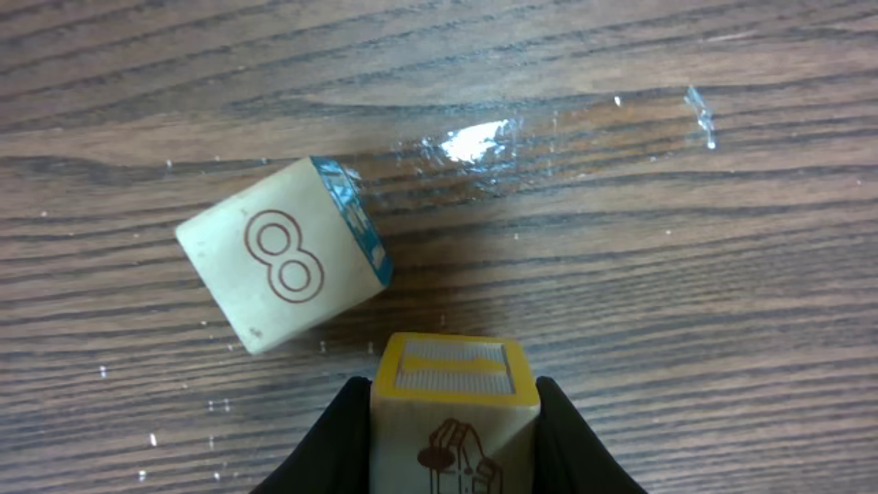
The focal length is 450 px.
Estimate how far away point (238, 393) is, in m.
0.120
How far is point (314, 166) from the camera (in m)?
0.084
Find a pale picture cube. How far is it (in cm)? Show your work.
Position in the image: (284, 251)
Edges: (252, 187), (323, 320)
Size in pixels = √((323 − 252)² + (320 − 187)²) = 151 px
Actual size ≈ 2.9 cm
Distance = focal length × actual size / size in pixels = 450 × 2.9 / 151 = 8.6 cm
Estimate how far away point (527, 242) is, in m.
0.118
